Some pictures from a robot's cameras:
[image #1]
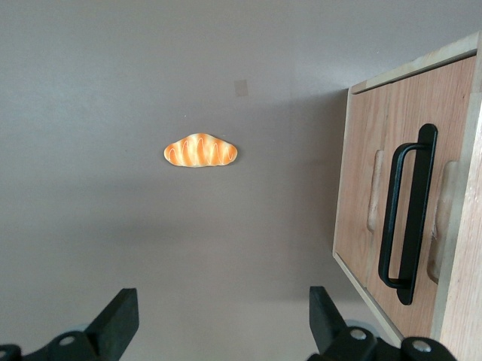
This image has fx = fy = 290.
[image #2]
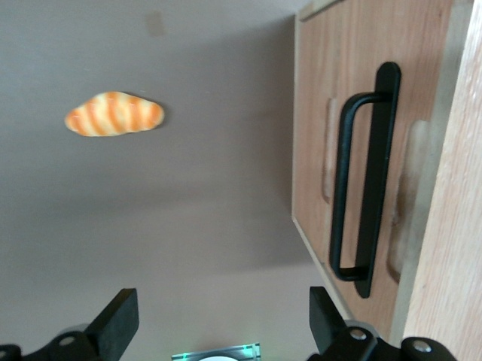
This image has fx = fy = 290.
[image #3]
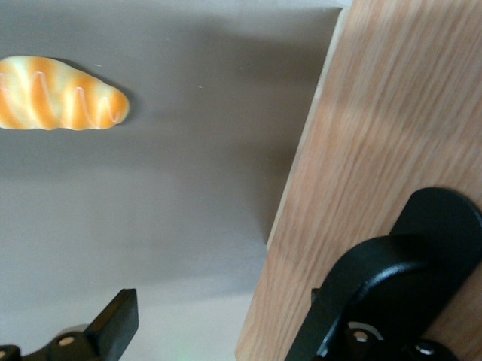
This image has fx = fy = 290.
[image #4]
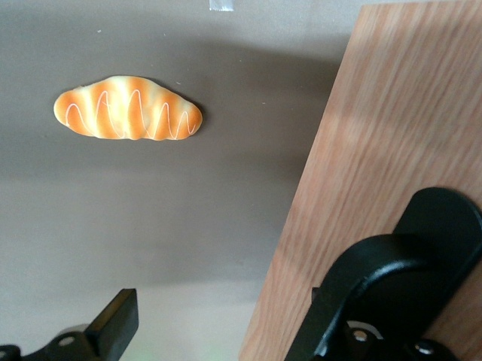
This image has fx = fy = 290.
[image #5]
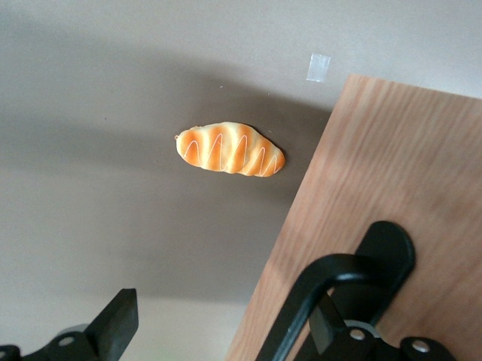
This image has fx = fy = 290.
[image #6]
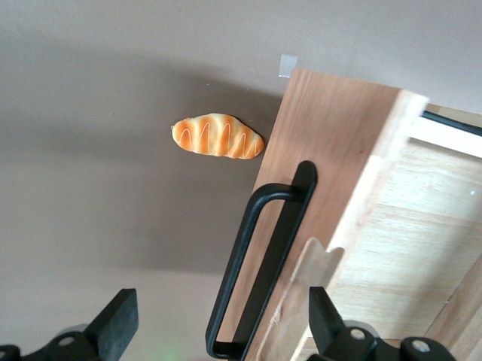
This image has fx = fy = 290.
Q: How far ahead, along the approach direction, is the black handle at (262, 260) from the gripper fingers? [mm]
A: 79 millimeters.
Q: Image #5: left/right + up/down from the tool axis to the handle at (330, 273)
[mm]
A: 49 millimeters right; 21 millimeters up.
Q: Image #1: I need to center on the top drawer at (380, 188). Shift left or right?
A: Right.
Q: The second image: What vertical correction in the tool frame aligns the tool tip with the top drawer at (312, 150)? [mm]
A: 59 millimeters up.
